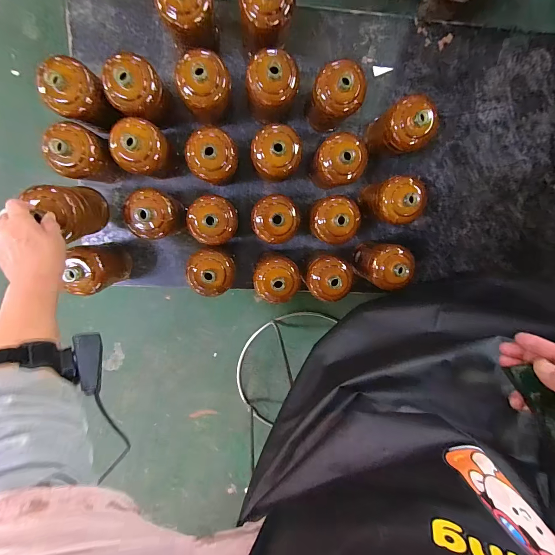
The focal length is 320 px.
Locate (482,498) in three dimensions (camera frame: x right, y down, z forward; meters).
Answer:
(0.146, 0.157, 0.228)

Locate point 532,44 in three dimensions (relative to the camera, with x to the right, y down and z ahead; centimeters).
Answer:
(57.9, -52.8, 72.4)

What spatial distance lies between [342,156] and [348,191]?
18.4 cm

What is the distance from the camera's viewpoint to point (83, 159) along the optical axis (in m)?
0.551

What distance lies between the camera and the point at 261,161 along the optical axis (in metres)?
0.585

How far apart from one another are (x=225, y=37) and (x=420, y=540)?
2.678 ft

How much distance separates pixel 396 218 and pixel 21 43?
2.887 ft

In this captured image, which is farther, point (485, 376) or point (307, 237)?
point (307, 237)

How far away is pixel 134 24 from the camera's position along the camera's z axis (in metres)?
0.635

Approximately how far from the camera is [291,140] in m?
0.565

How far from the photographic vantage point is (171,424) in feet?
3.052

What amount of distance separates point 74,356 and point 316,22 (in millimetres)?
772

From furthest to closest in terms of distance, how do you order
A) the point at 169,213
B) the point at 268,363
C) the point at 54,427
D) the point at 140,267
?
the point at 268,363 → the point at 140,267 → the point at 169,213 → the point at 54,427

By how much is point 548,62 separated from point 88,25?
99.9cm

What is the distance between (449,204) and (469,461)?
2.175 feet

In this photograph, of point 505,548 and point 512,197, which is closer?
point 505,548

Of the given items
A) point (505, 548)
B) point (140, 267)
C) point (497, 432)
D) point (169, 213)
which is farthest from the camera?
point (140, 267)

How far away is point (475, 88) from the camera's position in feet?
2.364

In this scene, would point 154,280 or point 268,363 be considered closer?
point 154,280

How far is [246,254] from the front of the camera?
2.517 ft

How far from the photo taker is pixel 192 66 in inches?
20.30

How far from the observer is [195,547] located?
0.186 m

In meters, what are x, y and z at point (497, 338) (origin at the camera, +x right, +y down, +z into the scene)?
(0.292, 0.081, 0.424)
